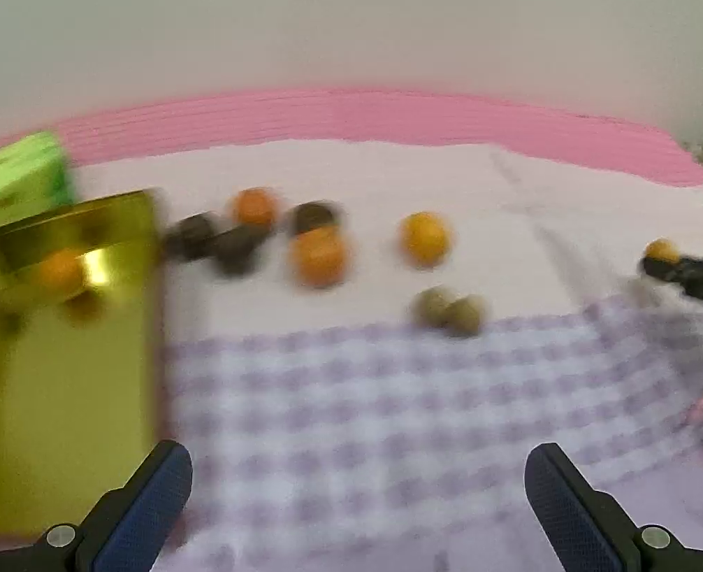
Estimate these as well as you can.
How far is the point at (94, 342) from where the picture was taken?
Somewhere near 0.246 metres.
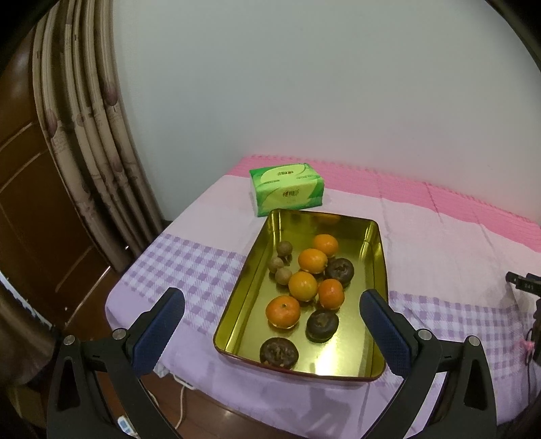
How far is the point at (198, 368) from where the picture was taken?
Somewhere near 0.194 metres.
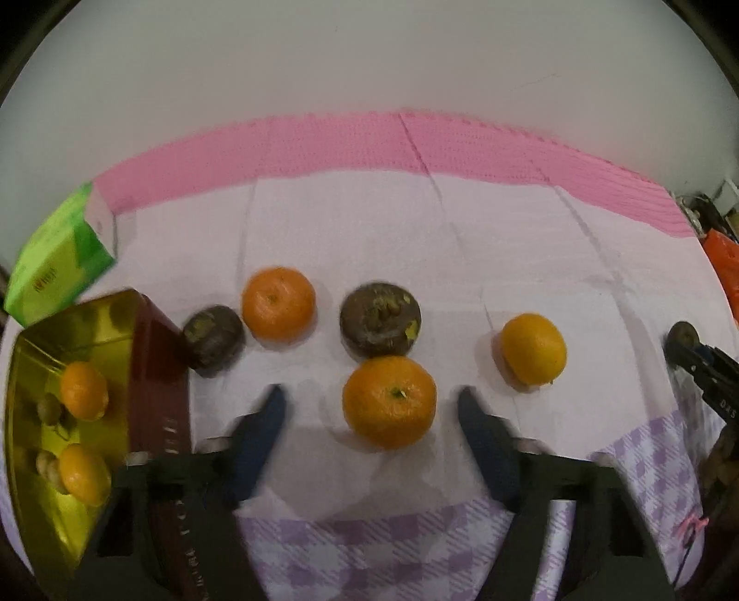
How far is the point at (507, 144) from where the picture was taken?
Somewhere near 0.280 metres.
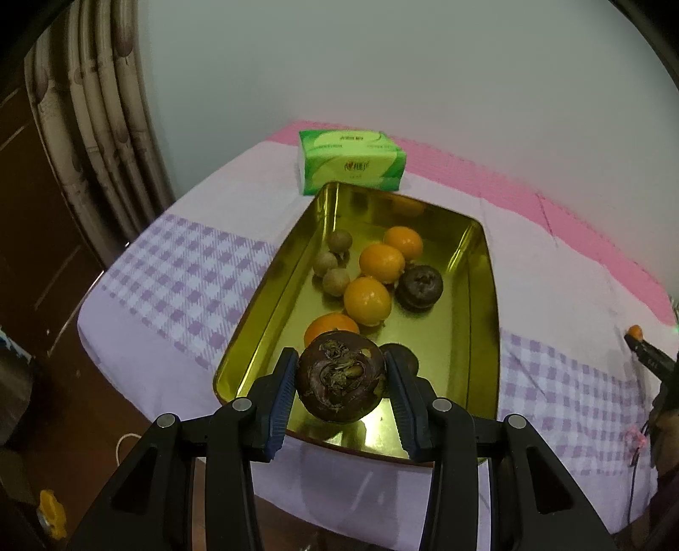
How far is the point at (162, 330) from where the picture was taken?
Somewhere near 0.194 metres.
